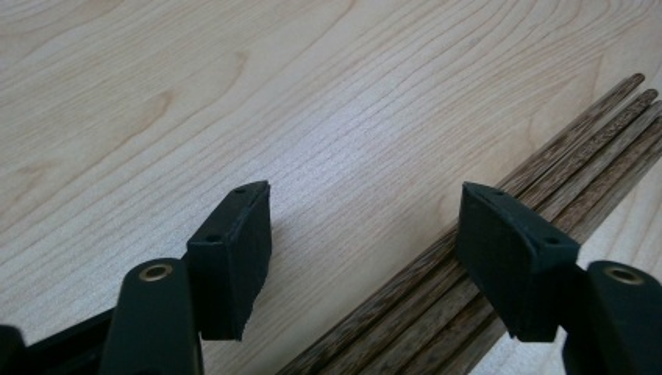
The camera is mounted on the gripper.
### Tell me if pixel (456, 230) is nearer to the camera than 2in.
no

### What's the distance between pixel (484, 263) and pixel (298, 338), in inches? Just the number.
2.2

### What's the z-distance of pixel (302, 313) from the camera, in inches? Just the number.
4.0

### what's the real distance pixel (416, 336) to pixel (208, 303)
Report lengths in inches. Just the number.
2.4

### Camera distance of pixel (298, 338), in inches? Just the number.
3.9

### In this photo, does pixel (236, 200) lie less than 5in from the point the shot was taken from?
yes

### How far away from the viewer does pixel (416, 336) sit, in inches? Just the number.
3.8

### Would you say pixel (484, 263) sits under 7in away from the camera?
yes

